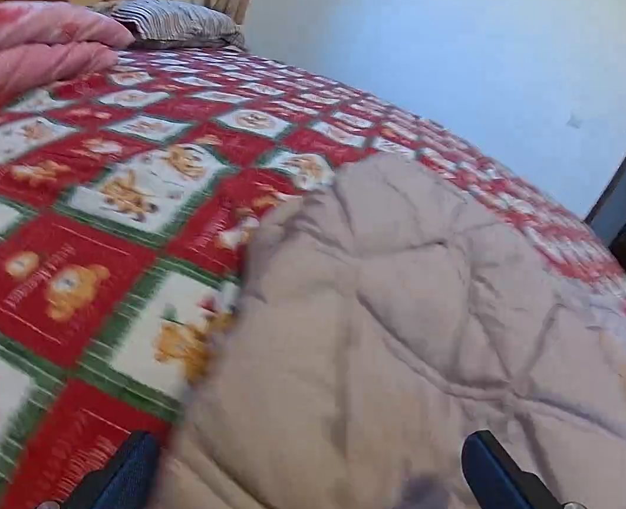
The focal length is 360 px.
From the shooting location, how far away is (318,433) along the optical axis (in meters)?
0.104

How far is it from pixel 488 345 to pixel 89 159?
342 millimetres

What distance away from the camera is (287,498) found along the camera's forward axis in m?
0.087

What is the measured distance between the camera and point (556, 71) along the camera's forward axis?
1563 mm

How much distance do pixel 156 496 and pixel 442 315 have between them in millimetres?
139

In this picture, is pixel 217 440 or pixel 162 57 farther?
pixel 162 57

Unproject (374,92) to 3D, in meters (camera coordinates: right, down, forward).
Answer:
(0.337, -0.933, 1.905)

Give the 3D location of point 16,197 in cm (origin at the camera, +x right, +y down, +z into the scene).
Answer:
(-22.2, -5.8, 20.8)

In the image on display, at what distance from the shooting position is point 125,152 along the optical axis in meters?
0.313

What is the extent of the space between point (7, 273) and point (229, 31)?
1.411 meters

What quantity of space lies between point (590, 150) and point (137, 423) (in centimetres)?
250.8

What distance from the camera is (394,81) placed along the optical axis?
6.087 feet

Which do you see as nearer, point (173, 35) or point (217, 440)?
point (217, 440)

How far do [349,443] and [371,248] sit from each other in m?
0.101

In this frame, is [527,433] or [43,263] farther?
[43,263]

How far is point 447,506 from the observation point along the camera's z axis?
97mm

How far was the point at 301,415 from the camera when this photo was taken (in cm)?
10.7

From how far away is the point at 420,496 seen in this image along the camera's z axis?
0.323 ft

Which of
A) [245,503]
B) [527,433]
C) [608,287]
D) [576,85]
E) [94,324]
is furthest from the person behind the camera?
[576,85]

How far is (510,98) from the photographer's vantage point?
1.736 meters

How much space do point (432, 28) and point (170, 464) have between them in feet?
7.128

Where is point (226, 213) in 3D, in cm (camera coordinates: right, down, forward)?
(-6.5, -3.2, 27.0)

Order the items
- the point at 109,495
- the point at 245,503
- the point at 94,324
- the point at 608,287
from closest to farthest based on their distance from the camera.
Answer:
the point at 109,495 → the point at 245,503 → the point at 94,324 → the point at 608,287
